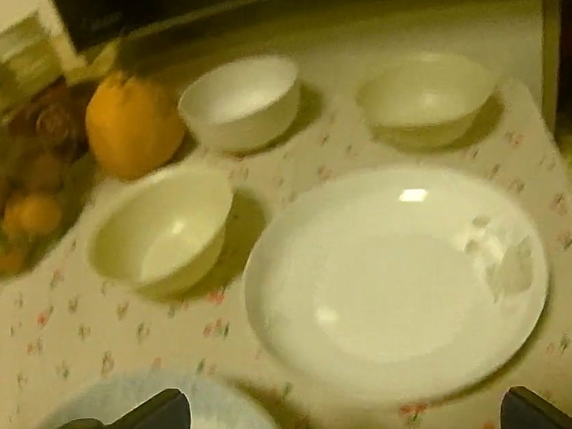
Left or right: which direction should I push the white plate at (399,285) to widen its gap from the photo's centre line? right
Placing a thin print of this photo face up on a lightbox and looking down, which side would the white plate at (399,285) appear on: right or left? right
